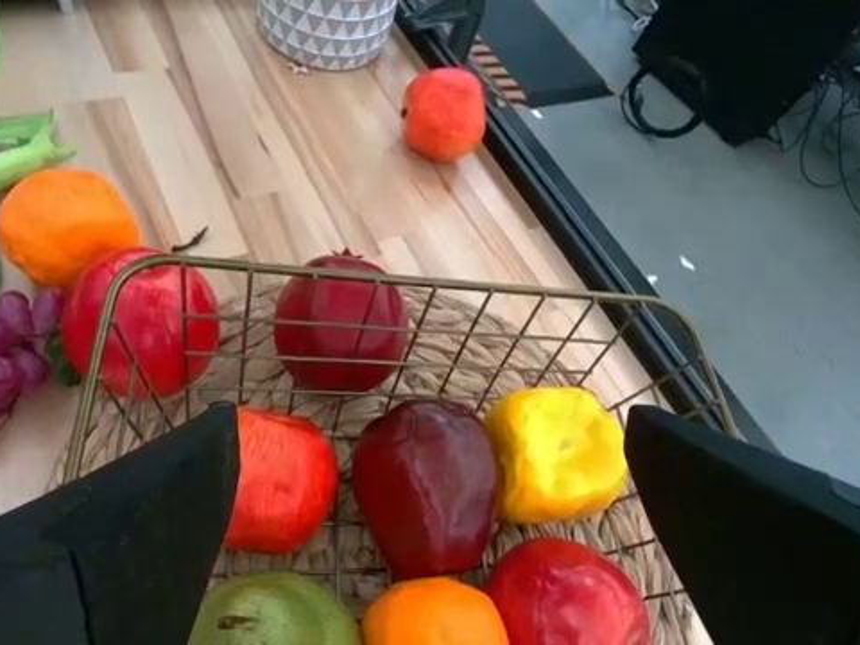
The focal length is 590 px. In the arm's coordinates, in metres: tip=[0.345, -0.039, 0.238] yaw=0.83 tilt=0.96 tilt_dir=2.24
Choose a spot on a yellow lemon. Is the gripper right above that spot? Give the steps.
Yellow lemon: at (554, 452)
Where the gripper would land: (324, 586)
Gap right in the picture ≈ 0.116 m
Gap up in the picture ≈ 0.066 m
Picture right, in the arm's axes = (cos(yaw), sin(yaw)) = (cos(0.83), sin(0.83)) = (0.675, 0.738)
Picture up, in the arm's axes = (-sin(yaw), cos(yaw)) = (-0.738, 0.675)
Move = gap right · picture right + gap up · picture up = 0.116 · (0.675, 0.738) + 0.066 · (-0.738, 0.675) = (0.030, 0.130) m
New position = tip + move = (0.345, -0.039) + (0.030, 0.130) = (0.375, 0.091) m
Length of the move = √(0.030² + 0.130²) = 0.133 m
Lined up (within 0.02 m)? 0.133 ≥ 0.02, so no
